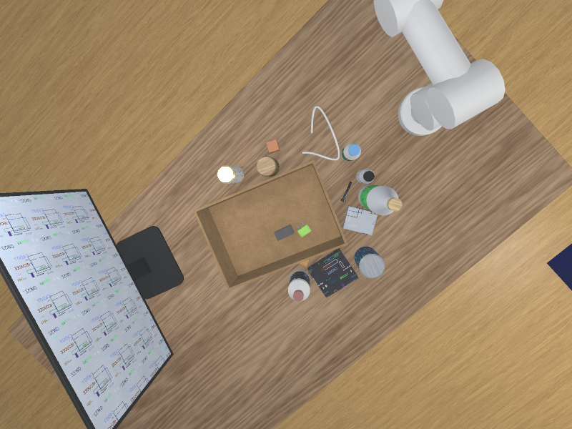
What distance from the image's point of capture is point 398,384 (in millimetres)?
1869

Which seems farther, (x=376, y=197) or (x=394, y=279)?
(x=394, y=279)

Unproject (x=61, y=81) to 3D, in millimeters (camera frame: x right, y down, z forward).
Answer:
(-1255, -747, 1810)

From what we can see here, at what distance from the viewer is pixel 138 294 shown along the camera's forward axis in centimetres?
96.4

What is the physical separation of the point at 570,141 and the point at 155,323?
2.089 metres

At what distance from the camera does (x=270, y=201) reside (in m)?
1.045

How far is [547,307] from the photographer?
175.7cm

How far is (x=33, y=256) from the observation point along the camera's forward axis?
0.696 metres

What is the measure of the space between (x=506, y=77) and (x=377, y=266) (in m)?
1.394

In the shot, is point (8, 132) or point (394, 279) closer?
point (394, 279)

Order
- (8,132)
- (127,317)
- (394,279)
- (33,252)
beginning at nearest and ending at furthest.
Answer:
(33,252)
(127,317)
(394,279)
(8,132)

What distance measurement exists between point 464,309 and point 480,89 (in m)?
1.488

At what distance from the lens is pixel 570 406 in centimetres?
181.1

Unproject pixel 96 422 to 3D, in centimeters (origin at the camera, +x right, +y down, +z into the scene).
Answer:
(-39.0, 42.7, 66.4)

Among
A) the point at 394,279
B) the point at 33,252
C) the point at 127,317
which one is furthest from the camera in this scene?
the point at 394,279

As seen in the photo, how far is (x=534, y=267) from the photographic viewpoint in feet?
5.701

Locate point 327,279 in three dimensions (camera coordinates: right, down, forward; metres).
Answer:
(0.132, 0.205, 1.023)

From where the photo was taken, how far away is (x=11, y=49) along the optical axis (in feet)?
5.941

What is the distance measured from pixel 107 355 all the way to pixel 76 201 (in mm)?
422

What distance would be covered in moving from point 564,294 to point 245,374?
1.759 meters

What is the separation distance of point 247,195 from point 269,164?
16.6 cm

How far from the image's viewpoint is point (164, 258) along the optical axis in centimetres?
108.7
